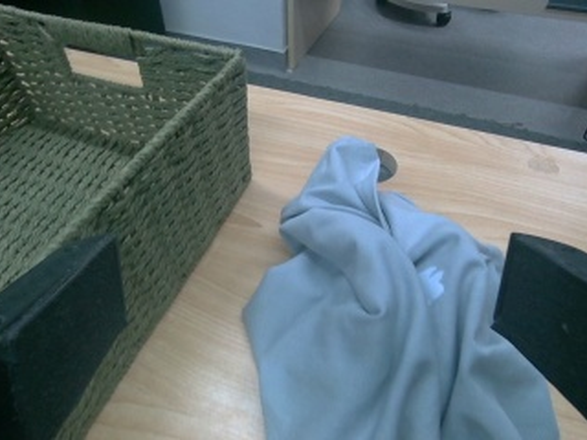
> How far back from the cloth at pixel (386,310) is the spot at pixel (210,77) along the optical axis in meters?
The spot at pixel (210,77) is 0.105 meters farther back.
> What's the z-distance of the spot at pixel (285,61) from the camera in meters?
1.592 meters, roughly.
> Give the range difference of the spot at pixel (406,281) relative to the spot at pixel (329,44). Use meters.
Just about -1.584 meters.
